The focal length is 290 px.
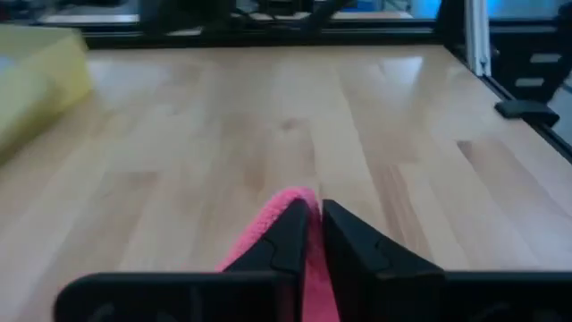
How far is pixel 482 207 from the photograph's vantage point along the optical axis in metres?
0.229

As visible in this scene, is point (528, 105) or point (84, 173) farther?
point (528, 105)

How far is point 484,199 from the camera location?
0.770ft

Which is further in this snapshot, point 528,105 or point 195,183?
point 528,105

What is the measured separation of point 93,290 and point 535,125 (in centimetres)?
40.4

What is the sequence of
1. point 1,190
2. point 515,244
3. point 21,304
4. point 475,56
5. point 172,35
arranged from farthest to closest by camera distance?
point 172,35 > point 475,56 > point 1,190 > point 515,244 > point 21,304

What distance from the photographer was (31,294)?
0.588 ft

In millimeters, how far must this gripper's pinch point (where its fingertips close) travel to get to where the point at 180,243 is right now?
135

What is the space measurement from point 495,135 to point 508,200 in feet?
0.309

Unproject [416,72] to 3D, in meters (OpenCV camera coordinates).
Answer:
(0.179, -0.128, 0.403)

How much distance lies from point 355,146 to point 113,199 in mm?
220

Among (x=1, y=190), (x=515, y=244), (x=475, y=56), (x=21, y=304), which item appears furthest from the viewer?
(x=475, y=56)

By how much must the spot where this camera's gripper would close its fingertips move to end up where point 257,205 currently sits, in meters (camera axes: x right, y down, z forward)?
(-0.034, 0.014, 0.121)

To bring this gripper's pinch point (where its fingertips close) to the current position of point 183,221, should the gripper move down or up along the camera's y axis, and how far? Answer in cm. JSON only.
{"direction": "down", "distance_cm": 2.5}

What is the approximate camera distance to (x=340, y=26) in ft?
1.603

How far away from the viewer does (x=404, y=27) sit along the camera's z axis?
0.483m

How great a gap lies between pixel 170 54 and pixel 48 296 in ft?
1.211

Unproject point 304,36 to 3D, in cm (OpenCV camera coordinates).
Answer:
(2.6, -20.5, 46.5)

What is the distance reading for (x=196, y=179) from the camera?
0.252m

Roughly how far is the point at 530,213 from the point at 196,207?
0.862 ft

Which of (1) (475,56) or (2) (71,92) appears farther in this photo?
(1) (475,56)

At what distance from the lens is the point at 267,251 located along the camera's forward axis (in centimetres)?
6.6

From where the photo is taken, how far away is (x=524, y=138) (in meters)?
0.293

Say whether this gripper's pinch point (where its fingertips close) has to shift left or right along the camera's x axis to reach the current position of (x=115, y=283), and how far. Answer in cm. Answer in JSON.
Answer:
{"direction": "left", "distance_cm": 3.1}

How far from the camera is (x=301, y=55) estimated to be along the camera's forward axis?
17.36 inches

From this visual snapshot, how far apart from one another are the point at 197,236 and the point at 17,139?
21.7 cm

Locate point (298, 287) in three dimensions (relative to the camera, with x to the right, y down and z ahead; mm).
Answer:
(2, 27, 62)
